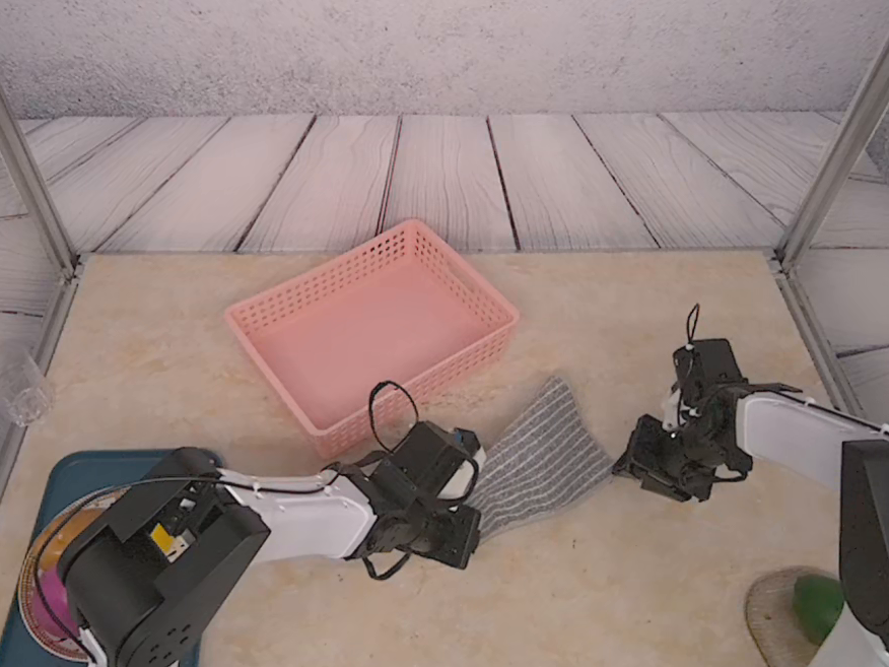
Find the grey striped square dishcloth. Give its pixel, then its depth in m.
(545, 452), 0.930 m
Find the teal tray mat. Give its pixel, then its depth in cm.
(189, 661), 82.7 cm
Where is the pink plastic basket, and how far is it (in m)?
(401, 309), 1.138 m
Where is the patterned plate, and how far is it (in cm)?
(44, 605), 51.2 cm
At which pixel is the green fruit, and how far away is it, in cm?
(817, 599), 86.8 cm
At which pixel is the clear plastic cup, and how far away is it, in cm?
(6, 377), 104.3 cm
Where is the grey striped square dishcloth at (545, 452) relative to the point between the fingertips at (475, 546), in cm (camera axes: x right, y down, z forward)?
8.7, -11.0, 1.6
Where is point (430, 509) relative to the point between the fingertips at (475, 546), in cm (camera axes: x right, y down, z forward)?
-6.0, -7.3, -10.9
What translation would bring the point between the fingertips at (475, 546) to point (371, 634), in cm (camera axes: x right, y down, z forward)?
-12.2, 7.9, -5.9
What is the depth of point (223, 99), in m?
1.069
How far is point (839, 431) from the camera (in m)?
0.585
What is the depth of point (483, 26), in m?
0.984
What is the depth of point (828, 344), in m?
1.178
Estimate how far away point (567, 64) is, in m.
1.023
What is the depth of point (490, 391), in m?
1.071
